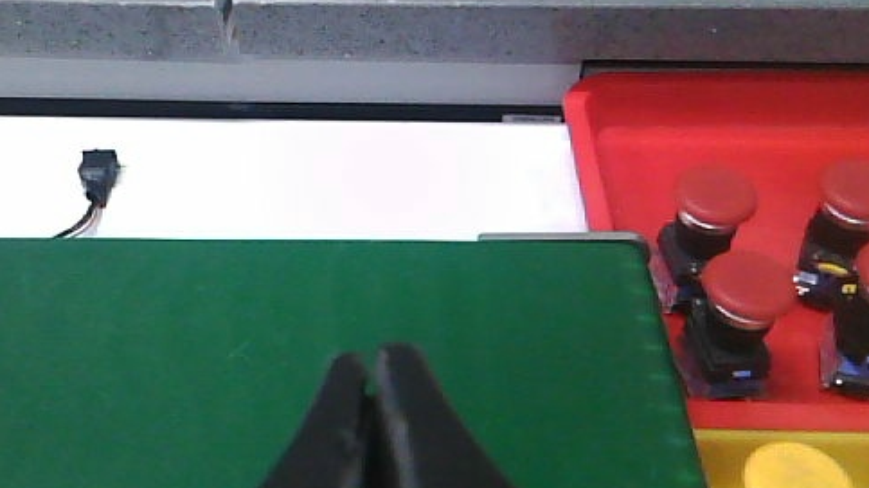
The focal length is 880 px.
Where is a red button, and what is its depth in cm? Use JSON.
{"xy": [713, 193], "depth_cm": 42.2}
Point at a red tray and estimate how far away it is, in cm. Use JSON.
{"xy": [779, 125], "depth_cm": 56.2}
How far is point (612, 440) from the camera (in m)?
0.34
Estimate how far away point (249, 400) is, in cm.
35.4
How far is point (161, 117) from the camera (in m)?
0.60
